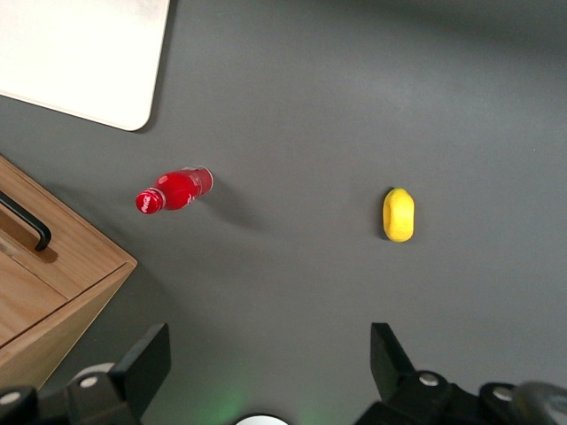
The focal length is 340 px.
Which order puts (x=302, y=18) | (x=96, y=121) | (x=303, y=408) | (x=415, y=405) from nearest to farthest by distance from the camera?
(x=415, y=405) < (x=302, y=18) < (x=96, y=121) < (x=303, y=408)

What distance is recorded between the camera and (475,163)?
531mm

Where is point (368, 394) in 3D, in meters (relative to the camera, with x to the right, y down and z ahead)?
(0.153, 0.342, 0.636)

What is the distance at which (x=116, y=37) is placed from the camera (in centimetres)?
51.2

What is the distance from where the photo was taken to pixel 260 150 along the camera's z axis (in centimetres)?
54.2

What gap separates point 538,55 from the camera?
0.493 meters

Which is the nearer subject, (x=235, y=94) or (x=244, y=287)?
(x=235, y=94)

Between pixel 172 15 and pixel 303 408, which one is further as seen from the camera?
pixel 303 408

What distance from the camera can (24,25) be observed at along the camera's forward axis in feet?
1.687

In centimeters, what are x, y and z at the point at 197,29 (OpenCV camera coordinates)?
(-13.5, -27.4, 50.6)

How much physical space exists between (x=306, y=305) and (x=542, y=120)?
47.3 cm

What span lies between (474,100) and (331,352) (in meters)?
0.483

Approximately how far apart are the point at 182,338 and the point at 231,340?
0.092 meters

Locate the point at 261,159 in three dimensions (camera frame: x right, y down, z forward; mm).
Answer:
(-41, -85, 545)

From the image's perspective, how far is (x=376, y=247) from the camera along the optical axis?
0.570 meters

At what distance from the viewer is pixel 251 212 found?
0.566m

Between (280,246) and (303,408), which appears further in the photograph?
(303,408)

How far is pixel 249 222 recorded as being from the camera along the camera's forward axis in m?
0.570

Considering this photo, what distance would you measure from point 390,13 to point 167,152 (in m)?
0.396

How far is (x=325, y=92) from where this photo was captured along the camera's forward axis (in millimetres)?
518

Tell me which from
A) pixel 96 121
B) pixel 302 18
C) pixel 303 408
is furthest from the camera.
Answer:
pixel 303 408

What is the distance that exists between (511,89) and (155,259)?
2.068 feet

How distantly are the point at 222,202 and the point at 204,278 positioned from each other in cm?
14.2
